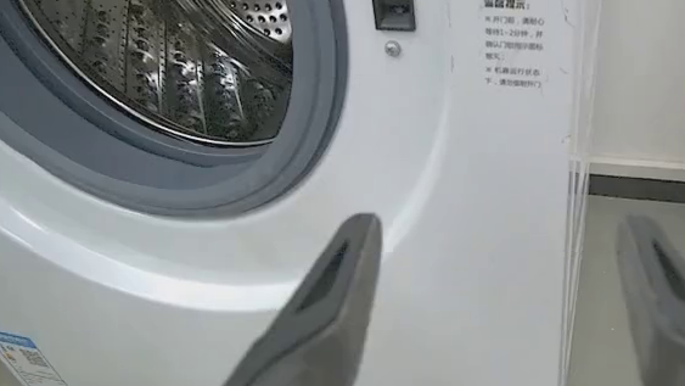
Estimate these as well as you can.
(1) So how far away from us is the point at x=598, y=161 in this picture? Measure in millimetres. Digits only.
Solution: 871
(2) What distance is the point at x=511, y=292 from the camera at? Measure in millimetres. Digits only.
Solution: 387
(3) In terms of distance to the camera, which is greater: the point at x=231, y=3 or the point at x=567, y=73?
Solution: point at x=231, y=3
